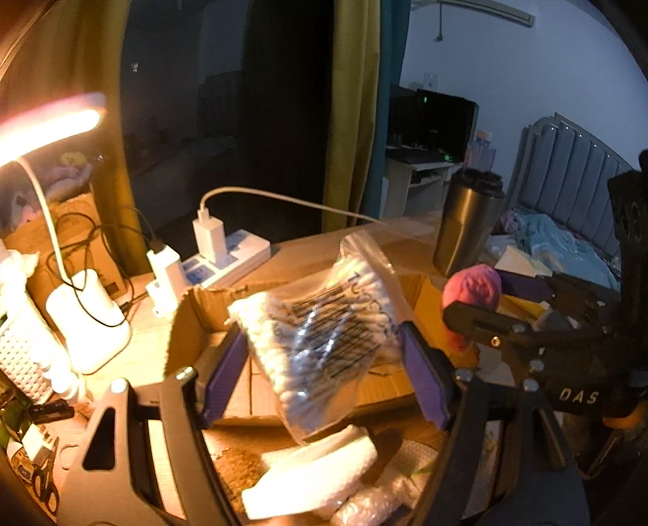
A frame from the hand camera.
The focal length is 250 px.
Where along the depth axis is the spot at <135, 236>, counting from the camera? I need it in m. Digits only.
0.344
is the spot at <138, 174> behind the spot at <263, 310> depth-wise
yep
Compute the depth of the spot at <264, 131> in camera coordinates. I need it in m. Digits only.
0.732
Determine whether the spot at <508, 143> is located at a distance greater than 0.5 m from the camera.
yep
